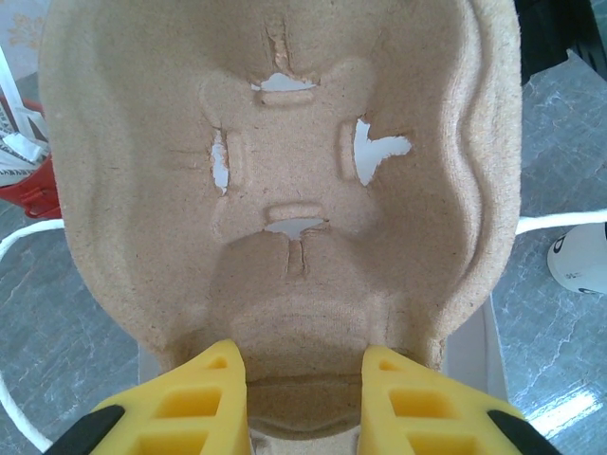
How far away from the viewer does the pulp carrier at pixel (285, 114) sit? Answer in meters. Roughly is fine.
Around 0.11 m
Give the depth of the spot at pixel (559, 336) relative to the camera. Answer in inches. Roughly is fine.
Around 14 in
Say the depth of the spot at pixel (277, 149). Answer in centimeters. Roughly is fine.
Around 12 cm
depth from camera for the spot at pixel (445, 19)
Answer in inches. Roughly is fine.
Around 3 in
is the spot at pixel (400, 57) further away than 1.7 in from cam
Yes
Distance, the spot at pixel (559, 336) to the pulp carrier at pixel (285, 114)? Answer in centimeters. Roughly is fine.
Around 39 cm
